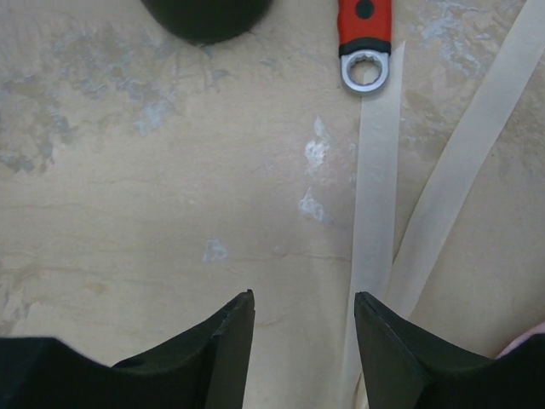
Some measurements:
**Using pixel coordinates with the origin at the top-left corner, does the dark vase located at 206,21 have a larger x value than the red-handled wrench located at 364,43?**
no

**Which way in the image should the red-handled wrench located at 364,43 be dragged so it ends up nearer the dark vase located at 206,21, left or right?**
left

